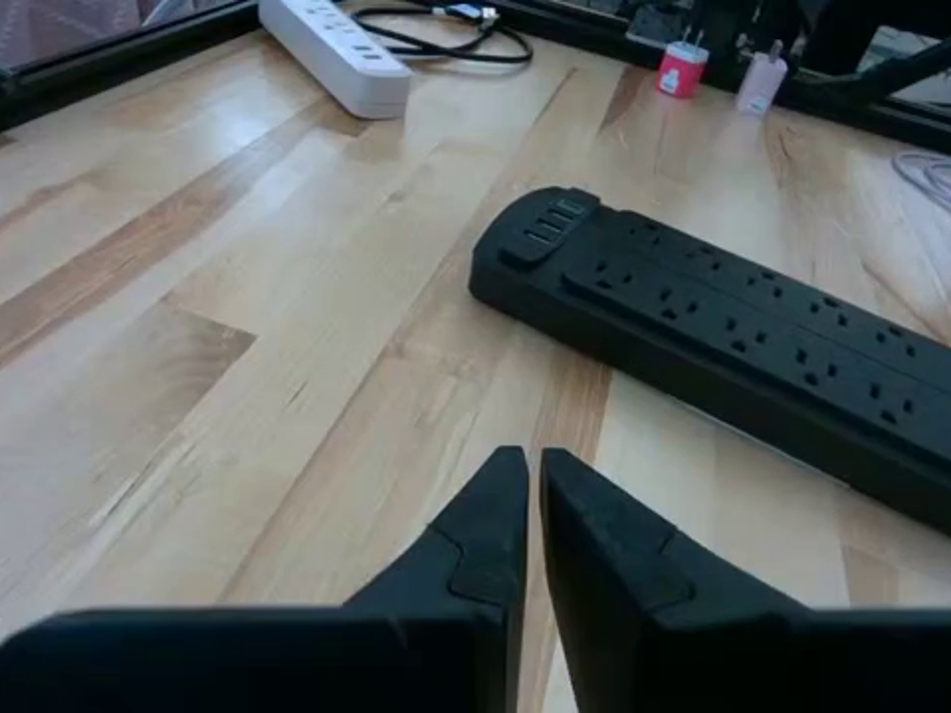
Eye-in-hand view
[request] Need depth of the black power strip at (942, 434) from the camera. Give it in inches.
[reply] Approximately 9.8 inches.
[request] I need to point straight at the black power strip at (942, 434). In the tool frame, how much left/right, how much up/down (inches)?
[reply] 6.8 inches to the right, 2.2 inches down.
